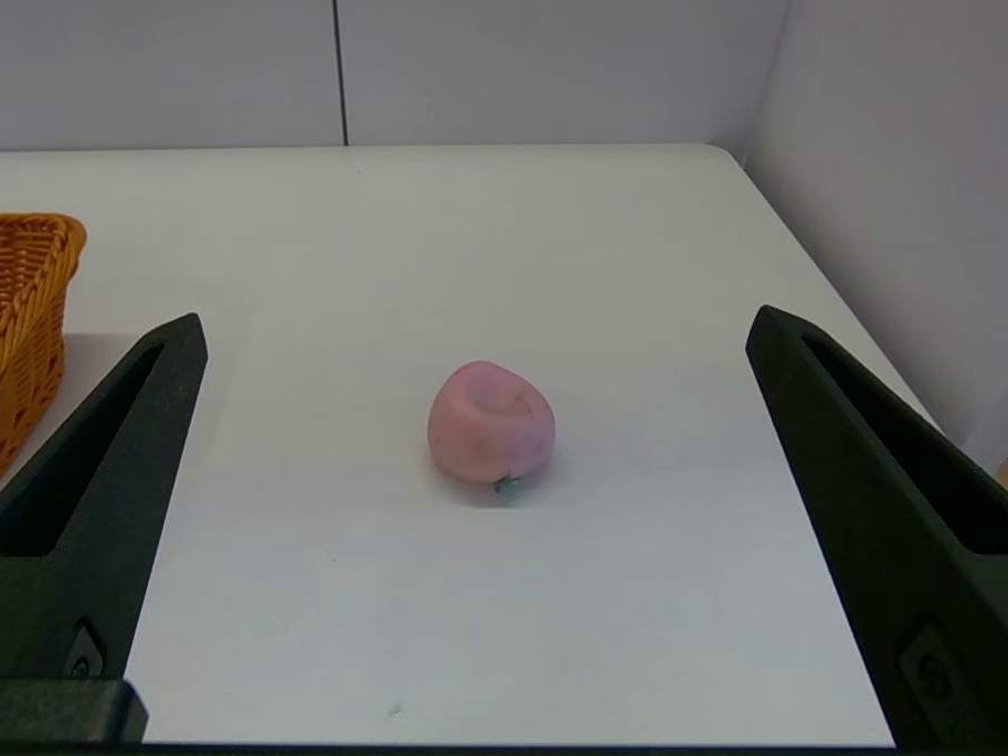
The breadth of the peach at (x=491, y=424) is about 5.9 cm.
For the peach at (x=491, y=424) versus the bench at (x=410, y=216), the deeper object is the bench.
